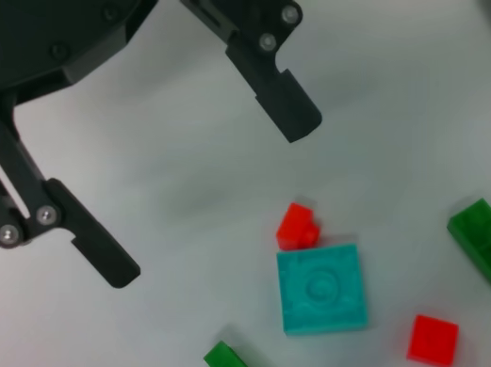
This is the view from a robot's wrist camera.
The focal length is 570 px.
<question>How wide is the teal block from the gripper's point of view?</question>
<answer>3.2 cm</answer>
